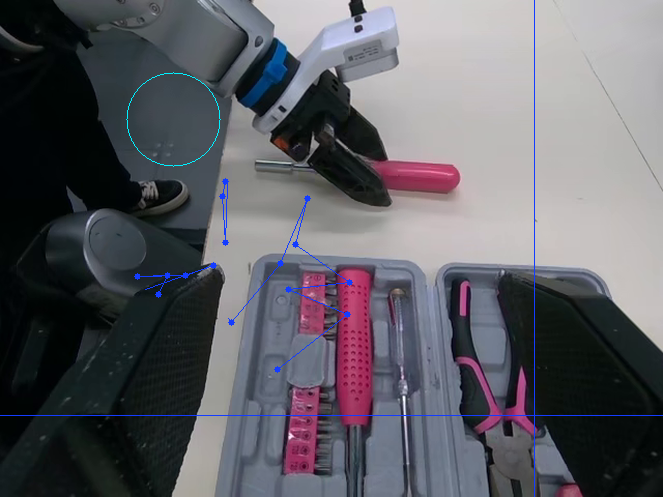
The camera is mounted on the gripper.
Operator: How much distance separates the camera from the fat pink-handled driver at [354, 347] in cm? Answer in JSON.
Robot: {"value_cm": 25.2}
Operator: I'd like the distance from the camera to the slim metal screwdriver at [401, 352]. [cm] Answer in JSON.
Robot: {"value_cm": 25.4}
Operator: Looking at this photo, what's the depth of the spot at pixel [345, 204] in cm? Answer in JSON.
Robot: {"value_cm": 33.6}
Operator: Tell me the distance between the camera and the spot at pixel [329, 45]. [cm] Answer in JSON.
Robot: {"value_cm": 24.7}
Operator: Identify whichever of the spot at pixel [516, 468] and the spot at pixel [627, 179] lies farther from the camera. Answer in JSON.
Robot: {"value": "spot at pixel [627, 179]"}
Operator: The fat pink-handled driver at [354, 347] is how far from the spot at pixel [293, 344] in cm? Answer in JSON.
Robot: {"value_cm": 3.8}
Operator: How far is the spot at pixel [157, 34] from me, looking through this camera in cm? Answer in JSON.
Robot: {"value_cm": 23.9}
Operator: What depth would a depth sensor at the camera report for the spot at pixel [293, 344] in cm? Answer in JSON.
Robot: {"value_cm": 25.1}
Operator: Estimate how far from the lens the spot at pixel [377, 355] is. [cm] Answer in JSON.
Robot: {"value_cm": 25.6}
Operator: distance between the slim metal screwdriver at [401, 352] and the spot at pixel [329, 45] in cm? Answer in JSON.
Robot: {"value_cm": 19.6}
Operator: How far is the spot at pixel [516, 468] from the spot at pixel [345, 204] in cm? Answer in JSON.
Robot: {"value_cm": 21.6}
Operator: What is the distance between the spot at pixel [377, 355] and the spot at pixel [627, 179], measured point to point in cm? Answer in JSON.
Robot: {"value_cm": 28.9}
